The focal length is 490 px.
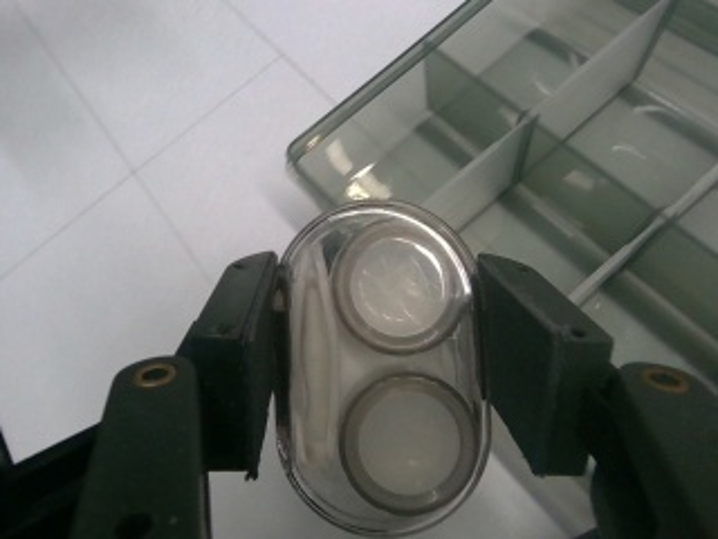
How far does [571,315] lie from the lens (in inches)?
3.03

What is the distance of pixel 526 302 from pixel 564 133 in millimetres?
131

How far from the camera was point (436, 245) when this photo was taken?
0.092 meters

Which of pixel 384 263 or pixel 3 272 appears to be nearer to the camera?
pixel 384 263

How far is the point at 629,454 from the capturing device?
62mm

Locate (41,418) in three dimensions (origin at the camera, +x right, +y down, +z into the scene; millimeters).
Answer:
(-131, 62, 193)

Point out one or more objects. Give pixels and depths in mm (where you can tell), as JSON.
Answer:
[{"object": "clear oval case", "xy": [380, 364]}, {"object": "smoky divided box", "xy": [642, 169], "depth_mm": 184}]

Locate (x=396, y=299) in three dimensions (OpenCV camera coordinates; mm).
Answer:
(6, 5, 87)

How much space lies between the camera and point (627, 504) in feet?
0.207

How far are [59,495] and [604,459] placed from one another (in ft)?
0.239

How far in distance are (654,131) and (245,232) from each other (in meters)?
0.164

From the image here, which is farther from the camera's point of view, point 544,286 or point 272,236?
point 272,236

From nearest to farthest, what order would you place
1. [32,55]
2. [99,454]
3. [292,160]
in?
1. [99,454]
2. [292,160]
3. [32,55]

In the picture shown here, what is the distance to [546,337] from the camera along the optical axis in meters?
0.074

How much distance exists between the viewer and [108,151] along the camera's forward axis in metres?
0.236

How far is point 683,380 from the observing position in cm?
6.8

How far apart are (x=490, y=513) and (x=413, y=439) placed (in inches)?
3.79

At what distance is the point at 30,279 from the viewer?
21.8 centimetres
